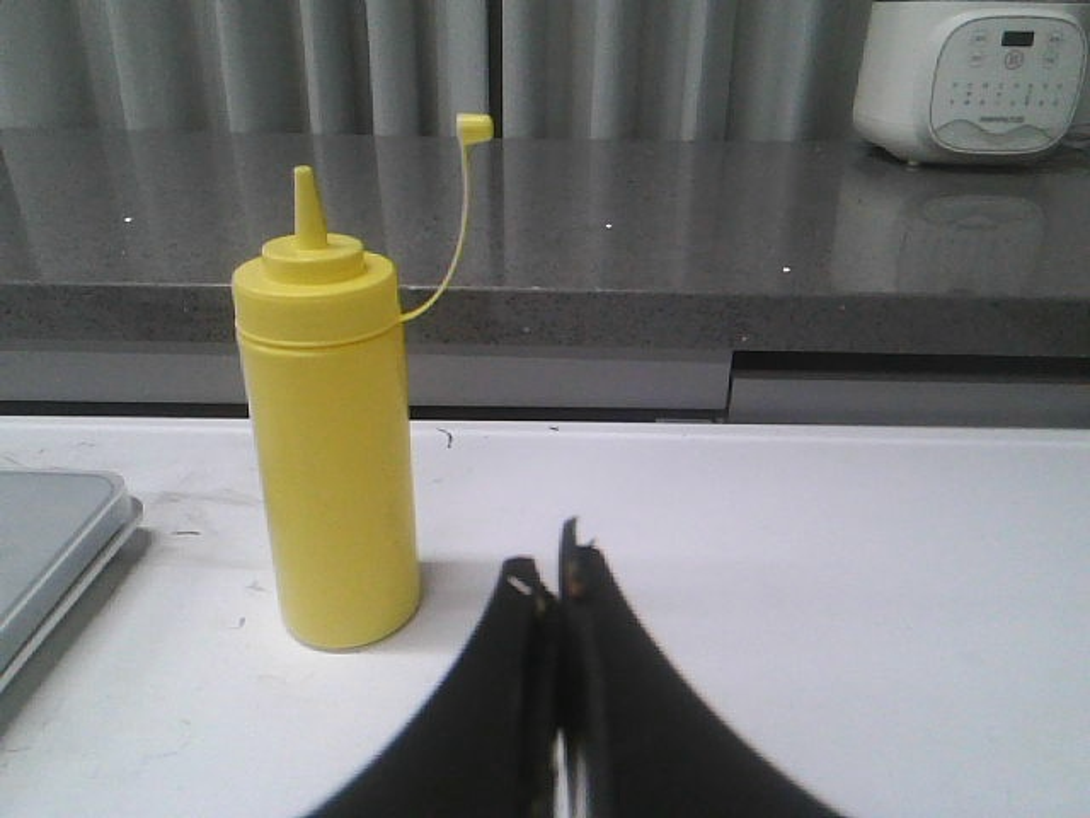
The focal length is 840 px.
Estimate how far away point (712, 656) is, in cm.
36.5
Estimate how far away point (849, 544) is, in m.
0.441
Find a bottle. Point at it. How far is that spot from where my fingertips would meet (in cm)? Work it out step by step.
Where the fingertips would meet: pixel (561, 619), depth ≈ 11.7 cm
Bottle: pixel (319, 331), depth ≈ 30.3 cm
Forward = object depth - fingertip depth = 30.3 - 11.7 = 18.6 cm
Right of the fingertips ≈ -8.3 cm
Down from the fingertips ≈ -5.3 cm
Total distance = √(forward² + right² + down²) = √(18.6² + (-8.3)² + (-5.3)²) = 21.0 cm
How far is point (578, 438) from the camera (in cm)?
54.4
